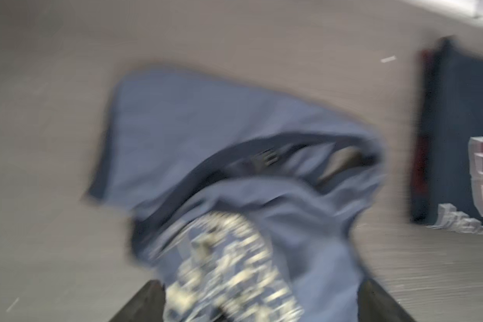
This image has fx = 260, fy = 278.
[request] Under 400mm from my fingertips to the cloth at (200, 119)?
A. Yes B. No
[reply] A
